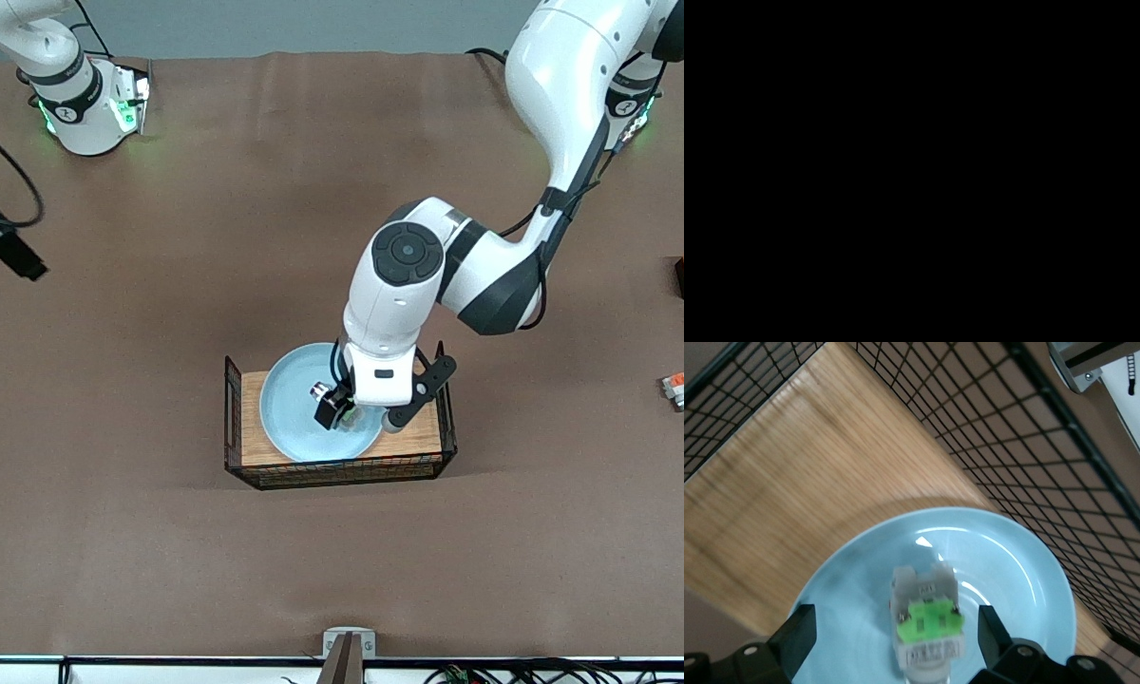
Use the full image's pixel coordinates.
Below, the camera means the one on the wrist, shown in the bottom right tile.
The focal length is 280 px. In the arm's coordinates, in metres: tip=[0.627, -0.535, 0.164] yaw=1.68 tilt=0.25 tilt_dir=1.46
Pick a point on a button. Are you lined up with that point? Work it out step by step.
Button: at (926, 627)
Going straight down, the gripper lands at: (896, 620)
Gap right in the image ≈ 0.012 m
Gap up in the image ≈ 0.007 m, ignoring height (the point only appears below the landing spot because of the viewpoint)
Image right, in the arm's axes = (cos(yaw), sin(yaw)) = (cos(1.68), sin(1.68)) = (-0.109, 0.994)
Image up, in the arm's axes = (-sin(yaw), cos(yaw)) = (-0.994, -0.109)
Move = gap right * image right + gap up * image up = 0.012 * (-0.109, 0.994) + 0.007 * (-0.994, -0.109) = (-0.008, 0.011) m
New position = tip + move = (0.627, -0.535) + (-0.008, 0.011) = (0.619, -0.524) m
Length of the move = sqrt((-0.008)^2 + 0.011^2) = 0.014 m
Lined up (within 0.02 m)? 0.014 < 0.02, so yes
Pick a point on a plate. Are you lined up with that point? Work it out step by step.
Plate: at (1019, 577)
Going straight down, the gripper lands at: (896, 620)
Gap right in the image ≈ 0.083 m
Gap up in the image ≈ 0.017 m
Image right, in the arm's axes = (cos(yaw), sin(yaw)) = (cos(1.68), sin(1.68)) = (-0.109, 0.994)
Image up, in the arm's axes = (-sin(yaw), cos(yaw)) = (-0.994, -0.109)
Move = gap right * image right + gap up * image up = 0.083 * (-0.109, 0.994) + 0.017 * (-0.994, -0.109) = (-0.026, 0.081) m
New position = tip + move = (0.627, -0.535) + (-0.026, 0.081) = (0.601, -0.454) m
Length of the move = sqrt((-0.026)^2 + 0.081^2) = 0.085 m
Lined up (within 0.02 m)? 0.085 >= 0.02, so no
